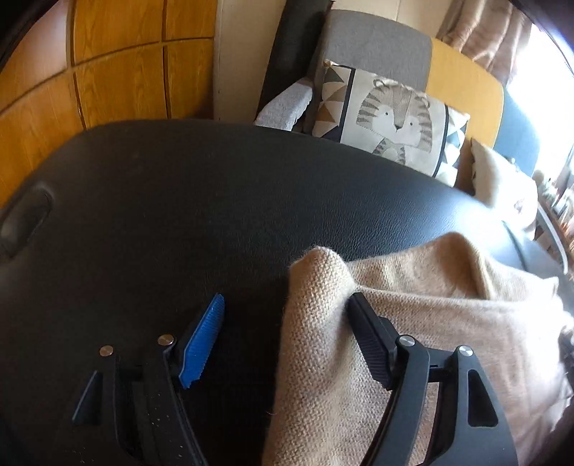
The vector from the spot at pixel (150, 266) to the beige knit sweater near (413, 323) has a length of 161 mm.
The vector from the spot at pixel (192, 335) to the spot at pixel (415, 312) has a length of 117 mm.
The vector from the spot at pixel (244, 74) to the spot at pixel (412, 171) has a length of 951 mm.
